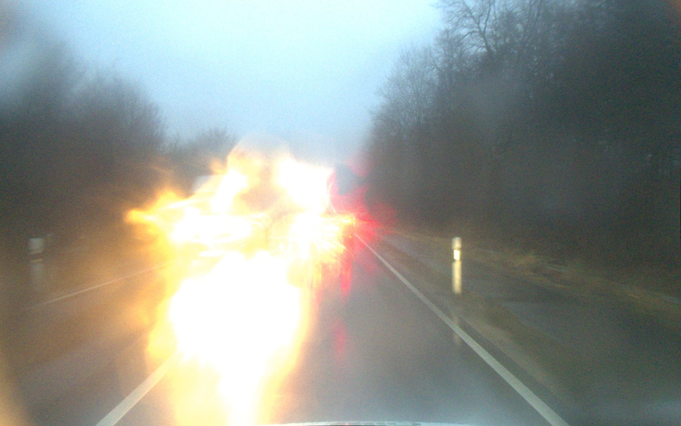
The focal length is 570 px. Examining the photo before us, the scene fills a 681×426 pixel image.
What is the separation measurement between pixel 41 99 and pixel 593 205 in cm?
2296

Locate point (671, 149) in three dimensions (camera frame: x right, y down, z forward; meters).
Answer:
(9.67, -1.69, 17.02)

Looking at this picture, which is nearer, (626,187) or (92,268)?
(92,268)

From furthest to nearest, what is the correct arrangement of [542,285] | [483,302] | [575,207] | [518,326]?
[575,207] → [542,285] → [483,302] → [518,326]

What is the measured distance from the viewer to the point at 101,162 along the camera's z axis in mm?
23917

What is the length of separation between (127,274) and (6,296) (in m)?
4.20

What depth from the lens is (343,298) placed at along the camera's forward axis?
21.1m

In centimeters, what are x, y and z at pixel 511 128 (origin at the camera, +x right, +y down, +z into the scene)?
(1173, -546, 4050)

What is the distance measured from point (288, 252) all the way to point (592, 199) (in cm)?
1303

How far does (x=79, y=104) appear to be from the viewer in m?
24.8

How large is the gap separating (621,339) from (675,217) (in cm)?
1113

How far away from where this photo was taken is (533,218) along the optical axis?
2938 centimetres

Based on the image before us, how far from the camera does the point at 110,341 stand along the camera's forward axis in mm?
6839

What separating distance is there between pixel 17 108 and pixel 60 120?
166cm

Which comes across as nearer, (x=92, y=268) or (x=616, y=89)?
(x=92, y=268)

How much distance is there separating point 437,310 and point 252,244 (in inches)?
353

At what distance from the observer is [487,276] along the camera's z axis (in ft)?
36.5

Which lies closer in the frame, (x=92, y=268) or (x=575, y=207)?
(x=92, y=268)

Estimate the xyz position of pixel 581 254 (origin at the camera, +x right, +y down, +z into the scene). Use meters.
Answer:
(9.75, 1.75, 23.75)

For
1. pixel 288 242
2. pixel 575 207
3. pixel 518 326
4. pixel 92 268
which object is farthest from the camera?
pixel 575 207

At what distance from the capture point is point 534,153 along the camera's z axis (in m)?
28.5

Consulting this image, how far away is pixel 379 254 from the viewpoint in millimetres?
21020

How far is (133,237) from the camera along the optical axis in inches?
1210
